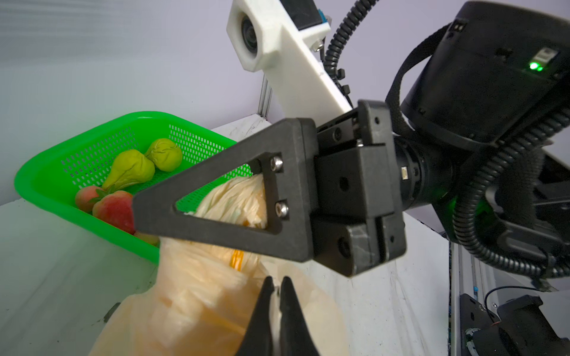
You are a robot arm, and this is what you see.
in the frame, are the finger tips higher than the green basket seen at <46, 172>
no
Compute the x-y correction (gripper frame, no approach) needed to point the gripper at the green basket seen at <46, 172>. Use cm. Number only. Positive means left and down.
[+34.4, +4.2]
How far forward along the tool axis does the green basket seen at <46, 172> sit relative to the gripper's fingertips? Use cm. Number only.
21.0
